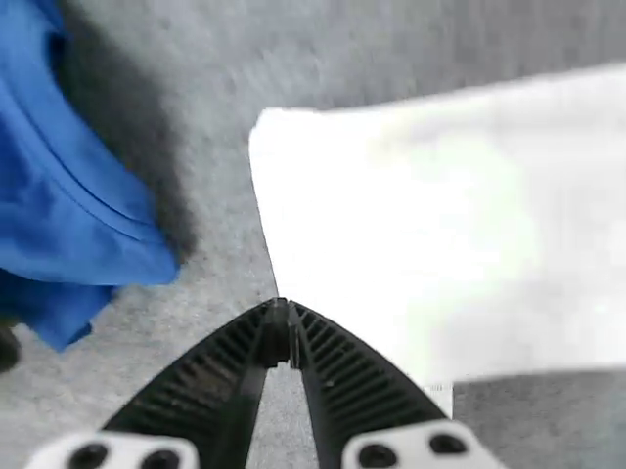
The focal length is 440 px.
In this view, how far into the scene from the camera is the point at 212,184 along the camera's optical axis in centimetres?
20.3

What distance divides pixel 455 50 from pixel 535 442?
211 millimetres

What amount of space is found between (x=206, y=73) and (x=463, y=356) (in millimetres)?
183

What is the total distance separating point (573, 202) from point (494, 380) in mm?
98

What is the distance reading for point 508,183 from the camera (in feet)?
0.654

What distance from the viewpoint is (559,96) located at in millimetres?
188

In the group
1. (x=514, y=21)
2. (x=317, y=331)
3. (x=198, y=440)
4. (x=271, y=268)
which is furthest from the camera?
(x=271, y=268)

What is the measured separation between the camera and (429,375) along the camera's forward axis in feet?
0.761

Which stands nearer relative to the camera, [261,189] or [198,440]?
[198,440]

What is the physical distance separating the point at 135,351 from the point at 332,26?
0.596 ft

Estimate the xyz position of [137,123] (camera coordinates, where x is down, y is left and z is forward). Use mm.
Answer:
(-46, 72, 195)

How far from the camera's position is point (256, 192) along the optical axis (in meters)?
0.202

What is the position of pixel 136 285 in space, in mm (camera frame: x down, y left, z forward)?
(28, 81, 219)

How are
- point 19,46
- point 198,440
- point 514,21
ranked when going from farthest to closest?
1. point 514,21
2. point 19,46
3. point 198,440

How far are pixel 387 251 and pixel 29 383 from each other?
0.200 m

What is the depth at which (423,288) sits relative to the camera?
0.216 metres

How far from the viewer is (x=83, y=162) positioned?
0.159 metres

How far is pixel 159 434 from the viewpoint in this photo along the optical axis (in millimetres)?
78

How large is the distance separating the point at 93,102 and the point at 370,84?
119 millimetres

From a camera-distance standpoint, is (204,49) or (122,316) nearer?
(204,49)

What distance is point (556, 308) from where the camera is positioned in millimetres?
219

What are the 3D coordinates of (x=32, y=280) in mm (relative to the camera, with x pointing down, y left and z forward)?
(21, 110, 182)

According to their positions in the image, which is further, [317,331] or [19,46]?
[19,46]
